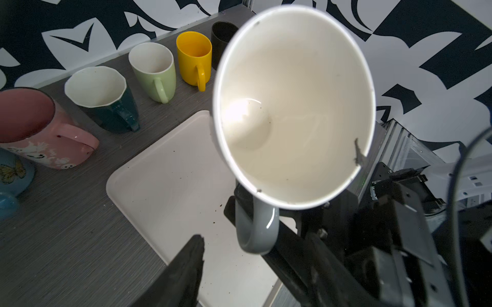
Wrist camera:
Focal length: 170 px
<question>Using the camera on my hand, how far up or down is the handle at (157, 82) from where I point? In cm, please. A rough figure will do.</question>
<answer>4 up</answer>
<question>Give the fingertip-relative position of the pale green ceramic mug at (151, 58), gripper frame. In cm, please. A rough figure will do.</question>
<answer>22 to the left, 8 up, 36 forward</answer>
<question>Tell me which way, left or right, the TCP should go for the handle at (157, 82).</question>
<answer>left</answer>
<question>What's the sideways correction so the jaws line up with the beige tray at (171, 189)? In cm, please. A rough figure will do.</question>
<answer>17 to the left</answer>
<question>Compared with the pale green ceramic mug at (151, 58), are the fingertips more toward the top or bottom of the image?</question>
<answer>bottom</answer>
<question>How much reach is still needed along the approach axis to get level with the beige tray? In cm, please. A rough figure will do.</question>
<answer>23</answer>
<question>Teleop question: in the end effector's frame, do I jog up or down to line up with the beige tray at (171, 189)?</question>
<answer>down</answer>
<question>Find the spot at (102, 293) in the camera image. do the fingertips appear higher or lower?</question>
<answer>higher</answer>
